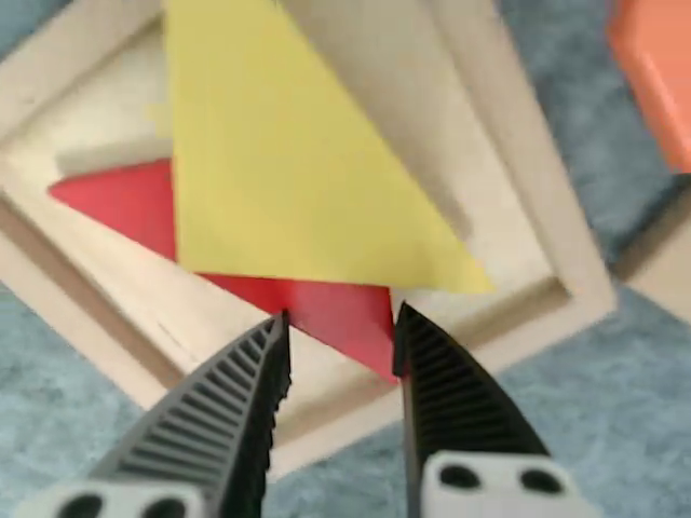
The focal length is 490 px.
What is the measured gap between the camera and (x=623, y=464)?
160 mm

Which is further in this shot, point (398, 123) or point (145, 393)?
point (145, 393)

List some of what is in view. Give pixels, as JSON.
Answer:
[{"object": "large yellow triangle", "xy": [293, 162]}]

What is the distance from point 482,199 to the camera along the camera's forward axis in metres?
0.11

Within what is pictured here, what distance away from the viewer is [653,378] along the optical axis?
0.14m

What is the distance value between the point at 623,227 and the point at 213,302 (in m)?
0.10

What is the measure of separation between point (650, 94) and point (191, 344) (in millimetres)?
125

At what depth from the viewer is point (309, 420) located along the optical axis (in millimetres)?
149

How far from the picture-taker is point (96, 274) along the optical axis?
0.12 meters

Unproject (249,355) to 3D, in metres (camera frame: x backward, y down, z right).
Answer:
(-0.109, 0.021, -0.021)

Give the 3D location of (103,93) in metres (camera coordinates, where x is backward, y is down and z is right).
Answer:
(-0.102, -0.035, -0.050)

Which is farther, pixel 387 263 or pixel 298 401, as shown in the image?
pixel 298 401

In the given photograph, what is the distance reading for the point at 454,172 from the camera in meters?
0.11

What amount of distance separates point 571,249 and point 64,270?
125 millimetres

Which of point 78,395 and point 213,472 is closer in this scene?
point 213,472

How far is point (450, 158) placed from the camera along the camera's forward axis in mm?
107

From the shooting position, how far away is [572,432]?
5.98 inches

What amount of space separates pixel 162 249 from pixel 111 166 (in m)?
0.02
